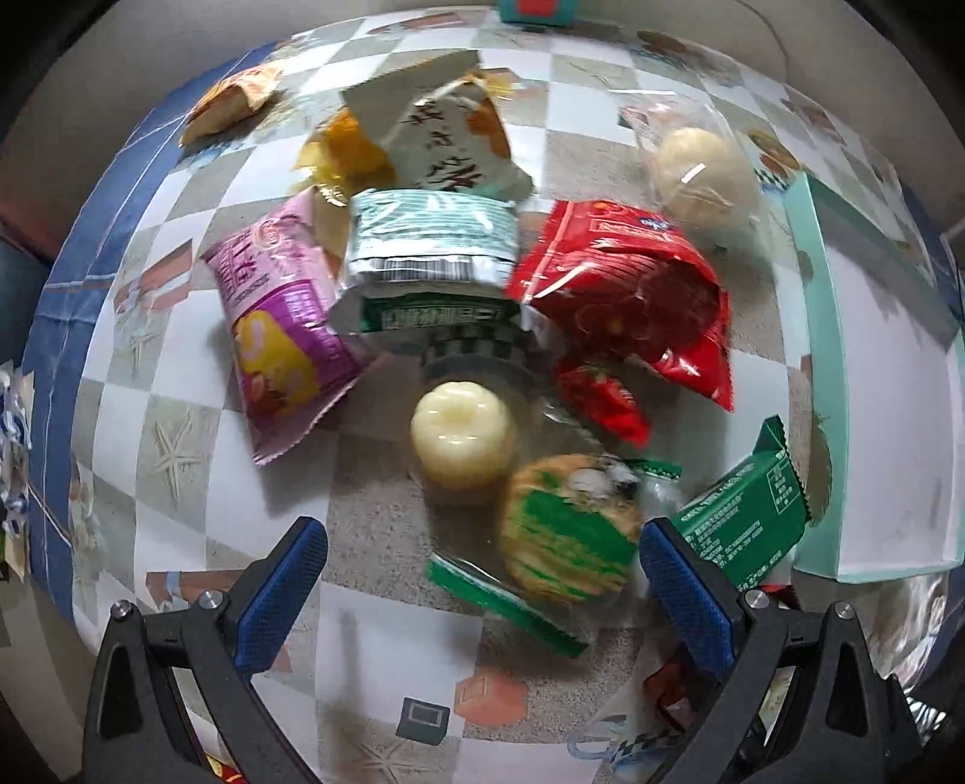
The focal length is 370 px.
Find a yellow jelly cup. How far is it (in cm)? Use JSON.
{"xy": [461, 443], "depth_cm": 10.1}
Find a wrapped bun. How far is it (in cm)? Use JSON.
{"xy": [702, 169], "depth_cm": 11.5}
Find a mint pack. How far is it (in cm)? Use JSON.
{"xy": [432, 247], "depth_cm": 11.0}
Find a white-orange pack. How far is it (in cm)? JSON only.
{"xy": [446, 144], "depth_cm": 12.5}
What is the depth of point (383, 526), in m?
0.132
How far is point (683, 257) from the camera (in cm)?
10.1
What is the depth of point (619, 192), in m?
0.153
